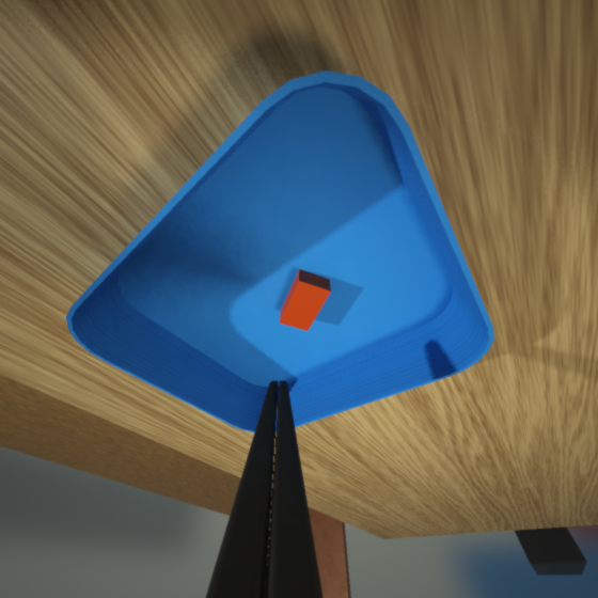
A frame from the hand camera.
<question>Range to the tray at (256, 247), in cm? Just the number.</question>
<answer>15.6</answer>
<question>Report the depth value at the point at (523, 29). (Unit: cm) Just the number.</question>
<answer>9.7</answer>
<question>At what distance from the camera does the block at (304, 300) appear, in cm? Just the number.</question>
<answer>16.4</answer>
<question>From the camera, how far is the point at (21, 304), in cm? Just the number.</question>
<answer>19.6</answer>
